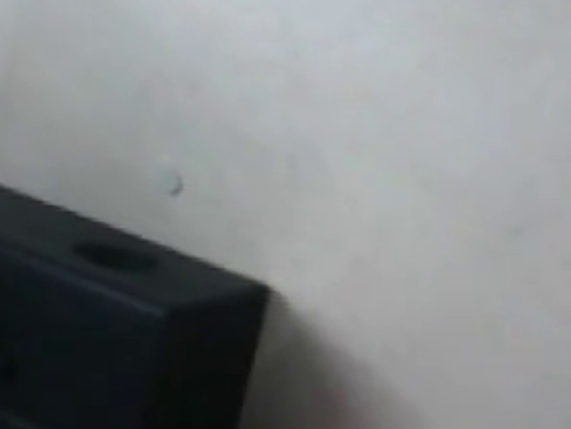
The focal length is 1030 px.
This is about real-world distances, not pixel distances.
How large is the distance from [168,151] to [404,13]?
3.7 centimetres

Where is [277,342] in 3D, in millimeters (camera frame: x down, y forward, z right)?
(16, 131, -1)

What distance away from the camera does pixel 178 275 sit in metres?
0.123

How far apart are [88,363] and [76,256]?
0.54 inches

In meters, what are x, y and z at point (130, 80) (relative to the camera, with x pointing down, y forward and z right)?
(-0.018, 0.141, -0.021)

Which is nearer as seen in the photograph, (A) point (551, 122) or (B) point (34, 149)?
(A) point (551, 122)

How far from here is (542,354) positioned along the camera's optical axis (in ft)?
0.377

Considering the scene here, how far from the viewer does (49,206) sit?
0.143m

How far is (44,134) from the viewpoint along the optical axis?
5.85 inches

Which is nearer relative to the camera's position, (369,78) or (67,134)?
(369,78)

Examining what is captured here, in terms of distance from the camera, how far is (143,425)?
10.8 cm

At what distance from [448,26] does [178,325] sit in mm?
46

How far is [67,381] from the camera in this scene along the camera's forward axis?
11.2 centimetres

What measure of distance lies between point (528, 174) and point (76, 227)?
0.057 metres

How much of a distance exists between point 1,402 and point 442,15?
6.7 cm

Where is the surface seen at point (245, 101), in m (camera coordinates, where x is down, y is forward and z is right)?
(-0.014, 0.132, -0.005)

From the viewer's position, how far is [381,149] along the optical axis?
0.123 m

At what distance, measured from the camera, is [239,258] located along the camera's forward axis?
0.437 feet

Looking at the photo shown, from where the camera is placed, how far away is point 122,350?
108mm

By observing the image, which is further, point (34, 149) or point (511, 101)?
point (34, 149)
